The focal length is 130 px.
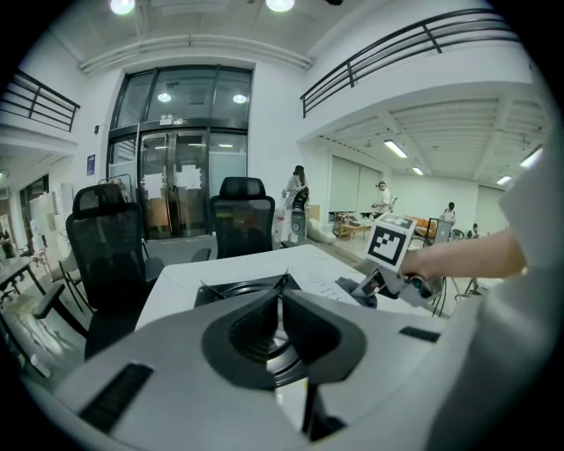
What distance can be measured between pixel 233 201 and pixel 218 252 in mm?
399

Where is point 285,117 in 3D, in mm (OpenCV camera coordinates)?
(127, -2653, 2723)

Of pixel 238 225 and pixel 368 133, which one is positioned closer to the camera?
pixel 238 225

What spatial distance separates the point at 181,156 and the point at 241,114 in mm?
1682

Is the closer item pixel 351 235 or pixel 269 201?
pixel 269 201

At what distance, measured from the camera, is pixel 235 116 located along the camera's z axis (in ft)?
8.244

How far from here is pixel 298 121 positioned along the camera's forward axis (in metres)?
2.859

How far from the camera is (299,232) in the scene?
2.496 meters

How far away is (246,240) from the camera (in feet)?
3.339

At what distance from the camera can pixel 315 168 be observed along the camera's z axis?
3402 mm

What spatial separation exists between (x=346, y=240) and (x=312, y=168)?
2222 millimetres

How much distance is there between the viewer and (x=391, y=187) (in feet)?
14.771

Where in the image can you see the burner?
(251, 291)

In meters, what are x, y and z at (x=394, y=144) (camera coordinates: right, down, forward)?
(2.427, -1.723, 2.040)

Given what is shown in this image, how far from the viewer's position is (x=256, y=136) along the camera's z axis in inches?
103.71

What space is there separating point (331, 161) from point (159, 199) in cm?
456.8

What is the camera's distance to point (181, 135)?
7.089ft

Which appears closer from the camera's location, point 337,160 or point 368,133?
point 368,133
